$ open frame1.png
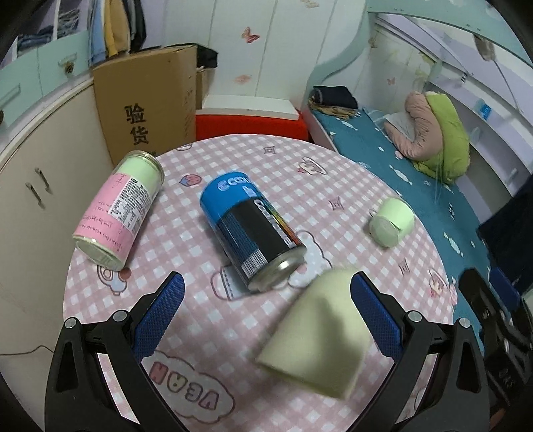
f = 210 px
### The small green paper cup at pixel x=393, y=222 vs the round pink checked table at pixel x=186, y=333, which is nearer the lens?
the round pink checked table

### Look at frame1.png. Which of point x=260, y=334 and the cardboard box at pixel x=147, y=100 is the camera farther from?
the cardboard box at pixel x=147, y=100

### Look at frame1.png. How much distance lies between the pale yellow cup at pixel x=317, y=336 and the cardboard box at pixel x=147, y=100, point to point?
around 97.2 centimeters

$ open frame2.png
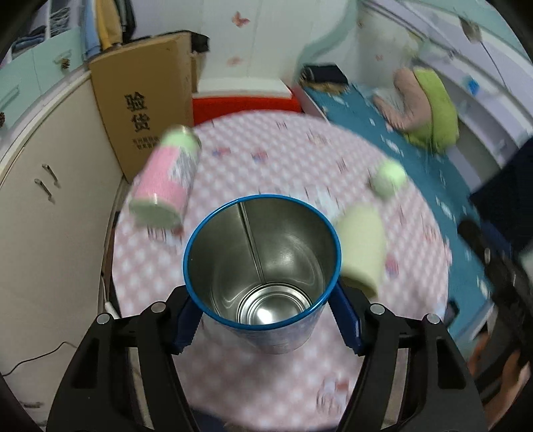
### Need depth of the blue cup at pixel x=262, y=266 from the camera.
around 13.8 centimeters

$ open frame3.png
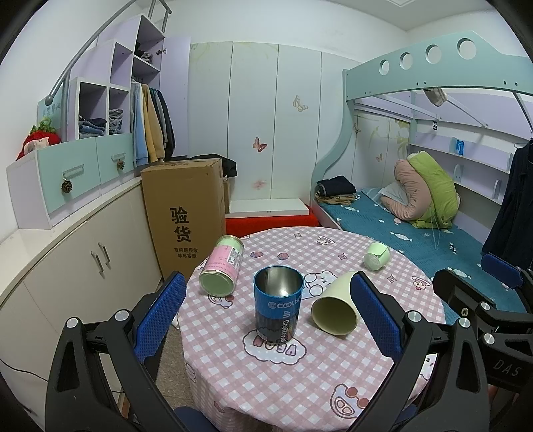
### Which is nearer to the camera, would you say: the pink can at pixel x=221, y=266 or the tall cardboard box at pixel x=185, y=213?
the pink can

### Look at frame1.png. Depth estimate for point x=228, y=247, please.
around 18.5 centimeters

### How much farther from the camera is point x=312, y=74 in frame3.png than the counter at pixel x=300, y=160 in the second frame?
113.2 centimeters

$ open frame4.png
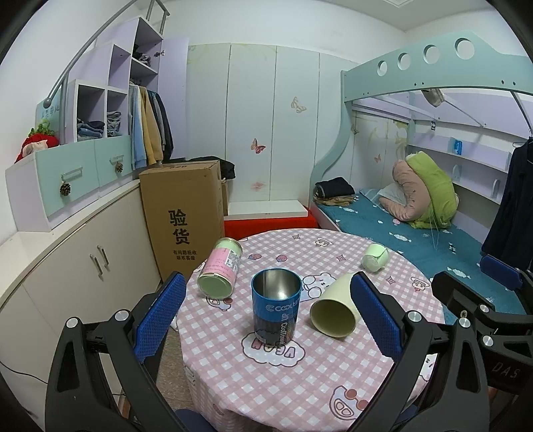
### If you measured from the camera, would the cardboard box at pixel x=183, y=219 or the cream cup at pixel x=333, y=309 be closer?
the cream cup

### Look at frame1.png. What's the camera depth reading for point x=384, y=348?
around 6.3 centimeters

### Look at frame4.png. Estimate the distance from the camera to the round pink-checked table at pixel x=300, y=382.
around 21.1 centimeters

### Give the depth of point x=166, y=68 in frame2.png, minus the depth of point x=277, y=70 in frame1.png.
-63.8 centimeters

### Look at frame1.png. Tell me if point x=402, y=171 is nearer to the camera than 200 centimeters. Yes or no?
yes

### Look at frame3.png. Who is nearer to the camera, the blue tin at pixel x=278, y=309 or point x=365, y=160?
the blue tin at pixel x=278, y=309

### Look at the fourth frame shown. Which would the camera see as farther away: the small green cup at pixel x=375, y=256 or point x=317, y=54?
point x=317, y=54

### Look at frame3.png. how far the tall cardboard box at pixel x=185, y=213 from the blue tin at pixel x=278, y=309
around 99.5 centimeters

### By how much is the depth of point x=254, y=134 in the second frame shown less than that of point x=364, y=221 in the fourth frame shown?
101.7 centimeters

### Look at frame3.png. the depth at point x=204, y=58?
around 132.5 centimeters

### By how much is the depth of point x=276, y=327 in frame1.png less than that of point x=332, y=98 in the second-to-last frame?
141.1 centimeters

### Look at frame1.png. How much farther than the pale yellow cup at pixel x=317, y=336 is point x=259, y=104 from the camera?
around 116.9 centimeters

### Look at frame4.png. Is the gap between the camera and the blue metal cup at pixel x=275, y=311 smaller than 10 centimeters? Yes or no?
no

